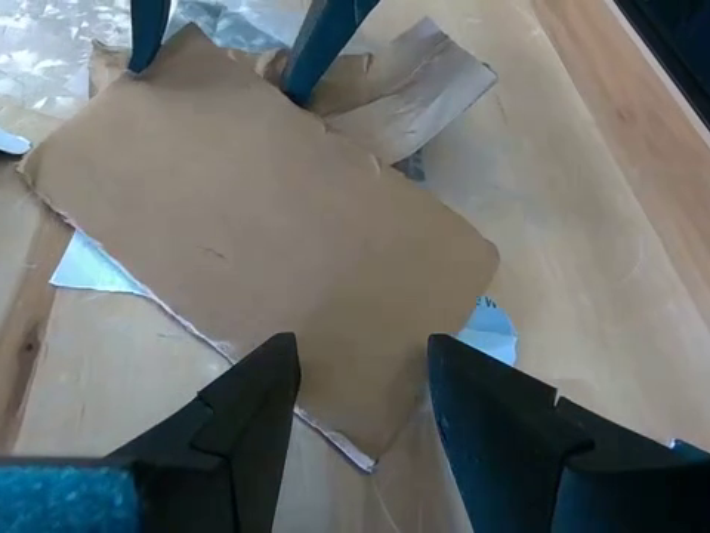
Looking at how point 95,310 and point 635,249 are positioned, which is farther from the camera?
point 635,249

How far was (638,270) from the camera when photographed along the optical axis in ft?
0.443

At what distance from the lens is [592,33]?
196 mm

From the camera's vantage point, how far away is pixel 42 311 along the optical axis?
93 mm

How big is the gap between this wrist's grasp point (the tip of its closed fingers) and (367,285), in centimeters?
1.6

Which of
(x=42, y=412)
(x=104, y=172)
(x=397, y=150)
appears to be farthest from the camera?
(x=397, y=150)

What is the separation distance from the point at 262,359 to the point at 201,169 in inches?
2.27

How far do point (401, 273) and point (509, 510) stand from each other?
59mm

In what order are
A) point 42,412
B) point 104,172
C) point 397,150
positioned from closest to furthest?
1. point 42,412
2. point 104,172
3. point 397,150

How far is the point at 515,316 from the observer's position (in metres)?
0.119

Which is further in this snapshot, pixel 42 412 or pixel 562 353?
pixel 562 353

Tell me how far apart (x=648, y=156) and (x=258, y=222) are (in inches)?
5.09

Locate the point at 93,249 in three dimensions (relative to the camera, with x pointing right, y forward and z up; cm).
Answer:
(-5.9, 10.3, 0.4)

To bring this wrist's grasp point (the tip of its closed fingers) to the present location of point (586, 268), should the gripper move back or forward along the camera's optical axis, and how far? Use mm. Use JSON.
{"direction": "forward", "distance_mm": 21}

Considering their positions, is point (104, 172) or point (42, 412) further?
point (104, 172)

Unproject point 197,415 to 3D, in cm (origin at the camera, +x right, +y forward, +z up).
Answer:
(-2.2, 6.5, -2.1)

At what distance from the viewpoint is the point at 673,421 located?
11.3cm

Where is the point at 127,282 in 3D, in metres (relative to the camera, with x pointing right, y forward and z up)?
(-0.050, 0.101, -0.003)

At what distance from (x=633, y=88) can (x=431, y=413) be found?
15.0 cm

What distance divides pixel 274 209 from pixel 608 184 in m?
0.102

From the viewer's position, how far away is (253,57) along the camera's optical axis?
0.149 m

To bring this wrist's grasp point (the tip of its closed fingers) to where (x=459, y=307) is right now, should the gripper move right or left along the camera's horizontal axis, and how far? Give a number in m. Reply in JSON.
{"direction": "right", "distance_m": 0.024}

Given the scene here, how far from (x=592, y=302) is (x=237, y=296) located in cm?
8.9

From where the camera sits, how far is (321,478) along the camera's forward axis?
0.294 feet

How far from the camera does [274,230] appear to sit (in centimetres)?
11.5

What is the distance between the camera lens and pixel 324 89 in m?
0.147

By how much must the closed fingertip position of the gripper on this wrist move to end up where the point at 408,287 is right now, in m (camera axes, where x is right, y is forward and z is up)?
(0.012, 0.006, 0.015)
